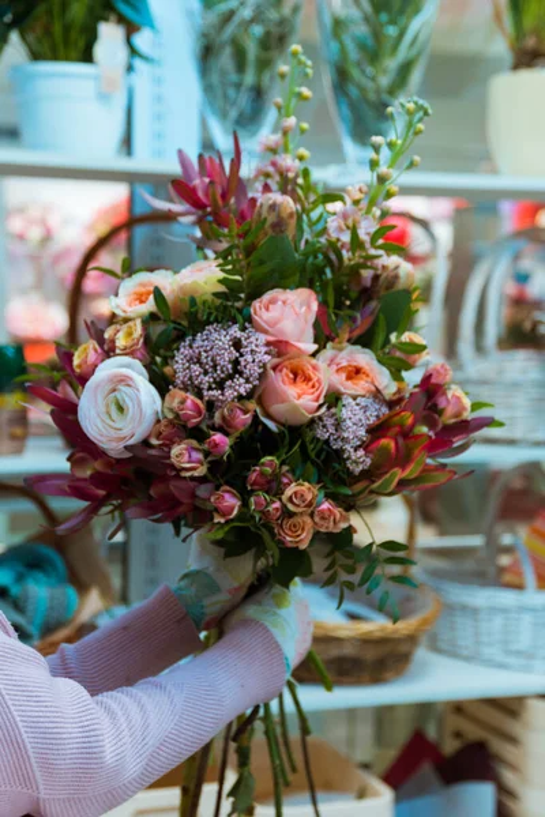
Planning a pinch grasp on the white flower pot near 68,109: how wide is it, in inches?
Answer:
7.7 in
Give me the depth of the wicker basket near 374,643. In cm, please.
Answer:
247.6 cm
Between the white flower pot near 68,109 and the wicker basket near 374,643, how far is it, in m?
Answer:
0.978 m
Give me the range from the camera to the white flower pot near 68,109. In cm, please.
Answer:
244.1 cm
